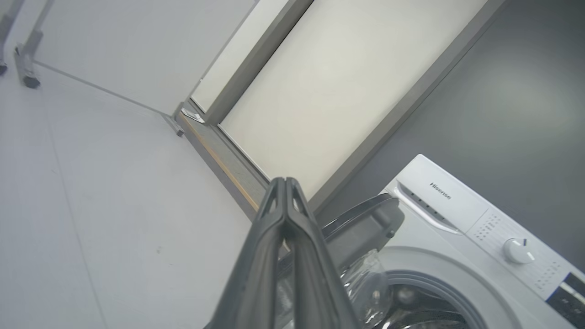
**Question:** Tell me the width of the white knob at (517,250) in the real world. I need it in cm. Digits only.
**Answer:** 5.6

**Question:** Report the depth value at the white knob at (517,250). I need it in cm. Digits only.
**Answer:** 46.5

